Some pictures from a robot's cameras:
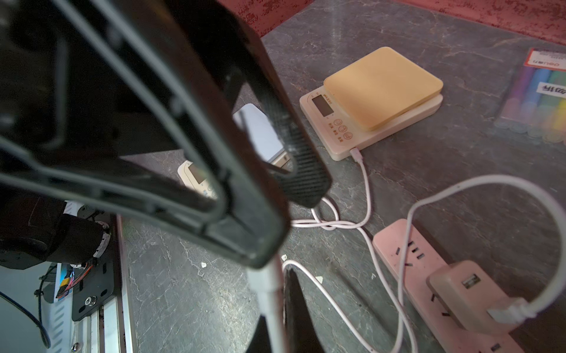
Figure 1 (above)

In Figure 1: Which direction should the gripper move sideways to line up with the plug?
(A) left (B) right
B
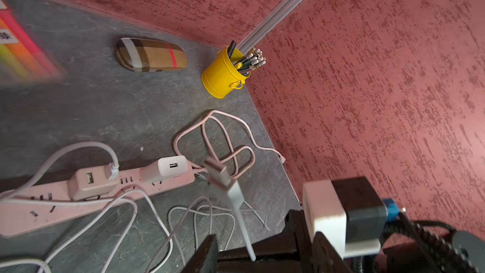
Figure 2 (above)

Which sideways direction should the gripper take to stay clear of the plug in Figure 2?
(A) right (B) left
A
